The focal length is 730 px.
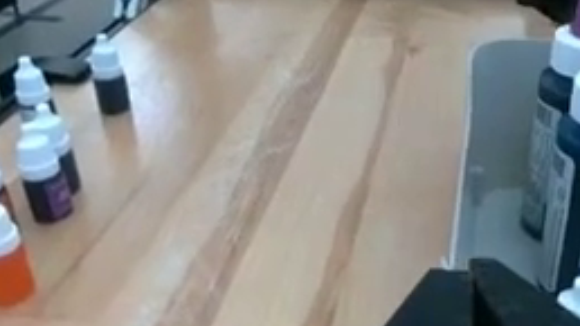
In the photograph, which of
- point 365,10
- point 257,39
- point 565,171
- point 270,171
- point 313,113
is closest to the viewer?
point 565,171

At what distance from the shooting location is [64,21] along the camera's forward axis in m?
3.117

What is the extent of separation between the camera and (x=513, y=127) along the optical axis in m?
0.333

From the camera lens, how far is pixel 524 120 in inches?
13.10

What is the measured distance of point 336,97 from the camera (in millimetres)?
480

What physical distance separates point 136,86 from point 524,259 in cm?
30.5

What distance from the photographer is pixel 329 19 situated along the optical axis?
2.008 ft

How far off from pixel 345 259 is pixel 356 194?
0.055m

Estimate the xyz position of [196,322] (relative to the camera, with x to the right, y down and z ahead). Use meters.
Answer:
(-0.036, 0.064, 0.303)

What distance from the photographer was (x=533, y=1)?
375 millimetres

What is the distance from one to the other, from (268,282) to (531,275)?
11.3 centimetres

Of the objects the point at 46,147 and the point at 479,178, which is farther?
the point at 46,147

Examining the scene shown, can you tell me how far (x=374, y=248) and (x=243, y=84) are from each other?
20.5 cm

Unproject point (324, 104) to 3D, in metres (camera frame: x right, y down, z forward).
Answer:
(0.024, -0.038, 0.474)

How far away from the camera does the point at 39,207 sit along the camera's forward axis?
371 mm

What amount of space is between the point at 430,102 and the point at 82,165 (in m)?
0.211

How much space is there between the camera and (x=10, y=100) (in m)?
0.508

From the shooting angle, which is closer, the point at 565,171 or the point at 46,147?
the point at 565,171

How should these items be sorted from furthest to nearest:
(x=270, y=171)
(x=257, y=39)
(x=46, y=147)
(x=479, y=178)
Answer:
(x=257, y=39), (x=270, y=171), (x=46, y=147), (x=479, y=178)

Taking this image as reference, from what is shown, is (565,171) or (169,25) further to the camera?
(169,25)

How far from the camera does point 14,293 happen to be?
12.63 inches

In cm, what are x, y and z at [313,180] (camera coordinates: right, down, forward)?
(1.4, 1.0, 39.1)

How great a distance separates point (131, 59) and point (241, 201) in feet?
0.722
